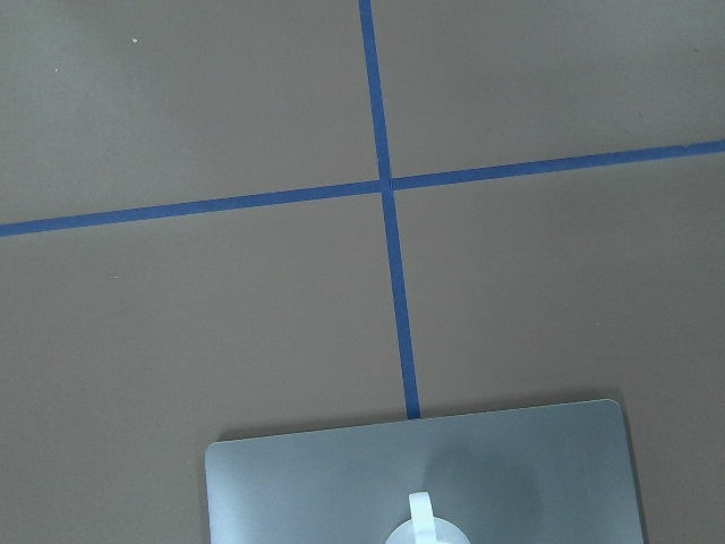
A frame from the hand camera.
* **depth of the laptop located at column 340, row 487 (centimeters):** 38.6
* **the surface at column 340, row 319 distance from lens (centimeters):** 41.0
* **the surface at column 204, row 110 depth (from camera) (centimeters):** 43.5
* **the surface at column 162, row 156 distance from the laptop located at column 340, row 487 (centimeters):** 29.7
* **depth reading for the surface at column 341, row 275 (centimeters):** 41.4
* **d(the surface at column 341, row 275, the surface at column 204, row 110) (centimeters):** 17.9
